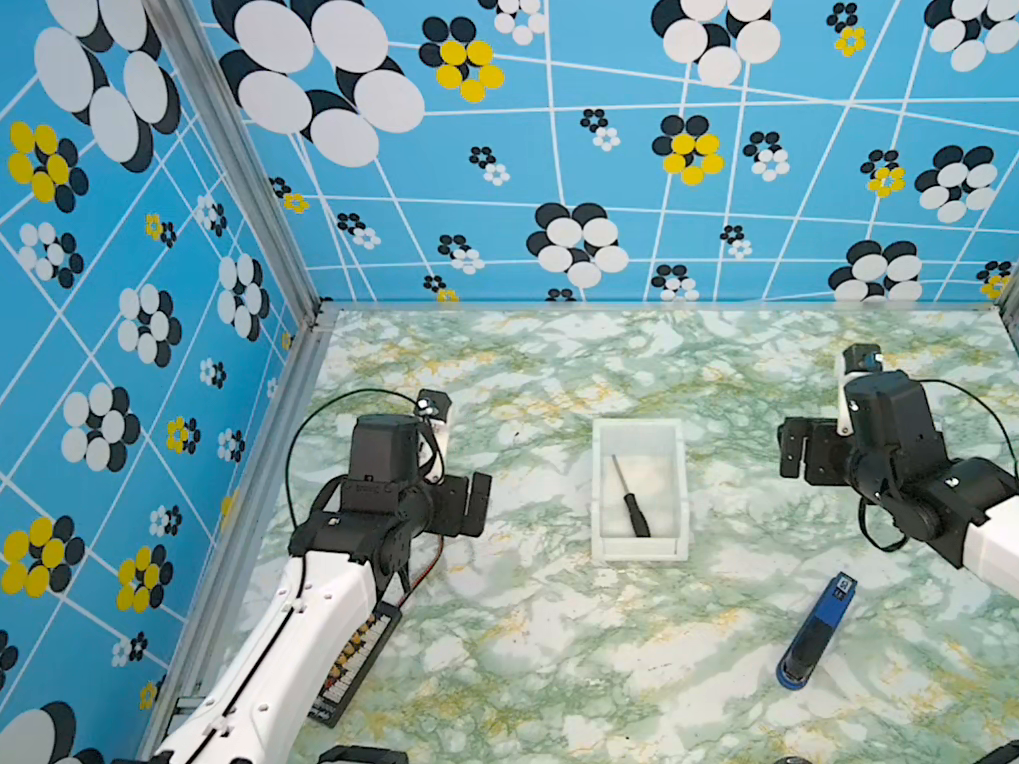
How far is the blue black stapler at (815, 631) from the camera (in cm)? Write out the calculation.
Actual span: about 15.4 cm
Endpoints: (782, 688), (848, 574)
Span in the image = sqrt((848 - 782)^2 + (688 - 574)^2) = 132 px
Focal length: about 740 px
Distance = focal length * actual span / span in the image = 740 * 15.4 / 132 = 86.3 cm
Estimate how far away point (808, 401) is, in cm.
110.5
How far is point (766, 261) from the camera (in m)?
1.210
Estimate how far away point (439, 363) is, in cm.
115.3
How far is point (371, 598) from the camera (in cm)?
57.6
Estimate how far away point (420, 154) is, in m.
1.051
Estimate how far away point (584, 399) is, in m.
1.109
